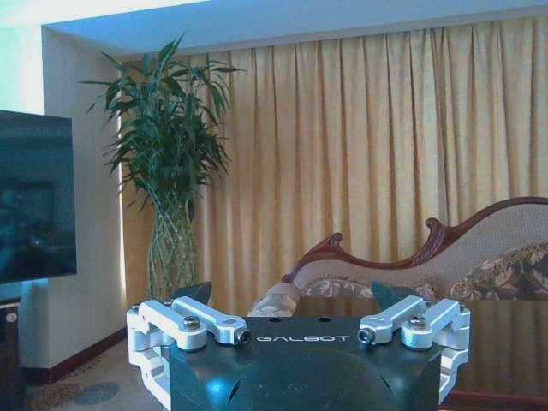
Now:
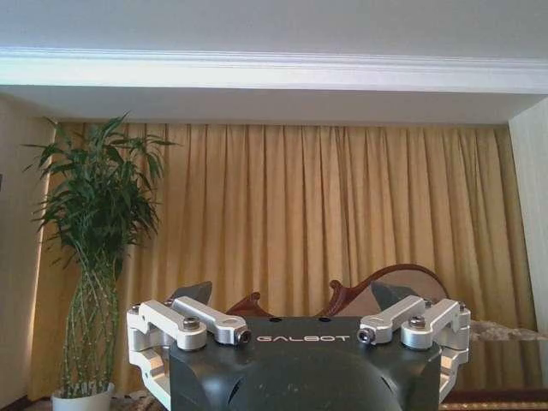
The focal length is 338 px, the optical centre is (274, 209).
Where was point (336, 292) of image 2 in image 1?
[433, 232]
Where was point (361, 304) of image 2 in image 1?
[466, 246]
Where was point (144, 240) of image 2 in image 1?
[214, 179]
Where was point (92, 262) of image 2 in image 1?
[164, 204]
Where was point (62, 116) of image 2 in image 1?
[122, 54]
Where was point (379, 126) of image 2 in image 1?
[491, 20]
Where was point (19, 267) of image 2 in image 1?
[104, 211]
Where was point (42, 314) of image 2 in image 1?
[130, 255]
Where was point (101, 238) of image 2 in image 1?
[170, 179]
